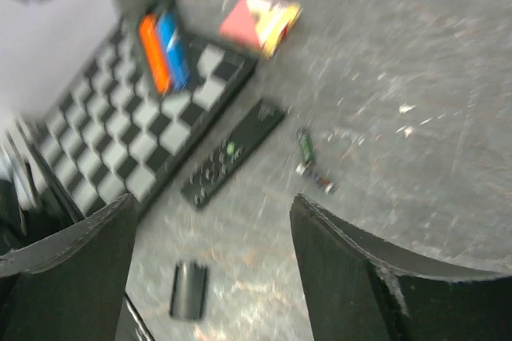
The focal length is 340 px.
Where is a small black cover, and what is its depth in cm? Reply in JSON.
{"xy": [187, 301], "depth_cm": 35.4}
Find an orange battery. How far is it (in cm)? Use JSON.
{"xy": [148, 24], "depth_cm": 20.4}
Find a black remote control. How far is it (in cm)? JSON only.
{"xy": [265, 116], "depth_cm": 38.5}
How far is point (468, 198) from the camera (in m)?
0.275
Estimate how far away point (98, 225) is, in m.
0.104
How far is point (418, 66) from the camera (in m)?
0.335
